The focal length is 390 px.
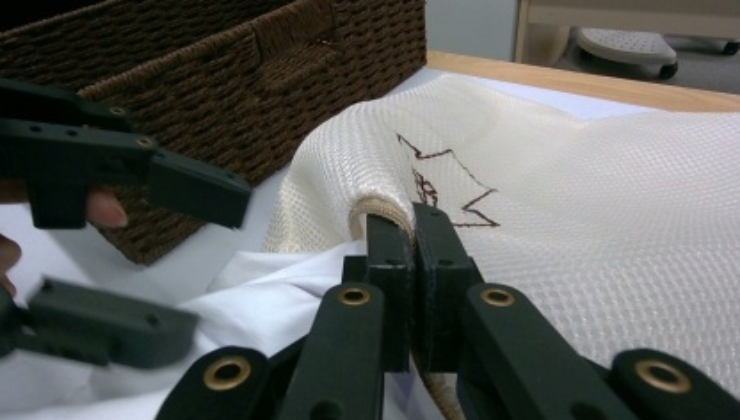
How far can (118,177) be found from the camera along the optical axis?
0.157 m

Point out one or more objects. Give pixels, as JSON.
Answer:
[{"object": "cream mesh bag", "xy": [571, 191]}]

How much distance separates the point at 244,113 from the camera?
11.48 inches

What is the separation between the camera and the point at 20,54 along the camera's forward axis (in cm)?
37.0

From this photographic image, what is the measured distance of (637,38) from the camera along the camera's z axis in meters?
1.514

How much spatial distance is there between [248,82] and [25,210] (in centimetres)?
24.2

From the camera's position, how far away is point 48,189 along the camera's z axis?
15.1 cm

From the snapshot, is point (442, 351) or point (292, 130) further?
point (292, 130)

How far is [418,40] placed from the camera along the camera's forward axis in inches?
16.66

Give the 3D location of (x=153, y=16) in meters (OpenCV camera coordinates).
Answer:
(-0.251, -0.225, 0.447)

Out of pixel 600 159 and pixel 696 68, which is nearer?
pixel 600 159

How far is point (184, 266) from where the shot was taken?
0.270 meters

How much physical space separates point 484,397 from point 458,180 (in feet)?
0.668

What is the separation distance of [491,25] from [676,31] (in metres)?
0.544

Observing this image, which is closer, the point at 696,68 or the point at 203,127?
the point at 203,127

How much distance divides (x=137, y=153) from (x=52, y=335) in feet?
0.235

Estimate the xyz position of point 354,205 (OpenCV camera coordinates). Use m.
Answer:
(-0.004, -0.001, 0.113)

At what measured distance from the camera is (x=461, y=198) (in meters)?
0.248
